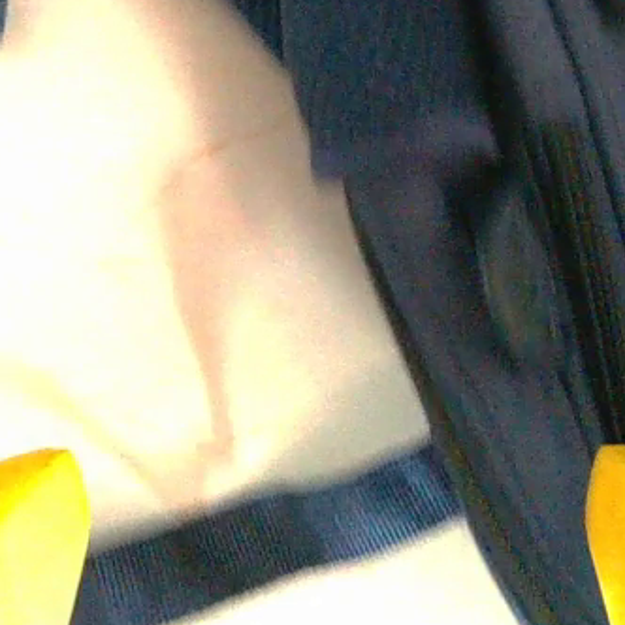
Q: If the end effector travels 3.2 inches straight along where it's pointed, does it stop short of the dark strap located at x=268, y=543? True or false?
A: False.
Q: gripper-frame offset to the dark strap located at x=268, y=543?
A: It's 0.017 meters to the left, 0.086 meters down and 0.060 meters forward.
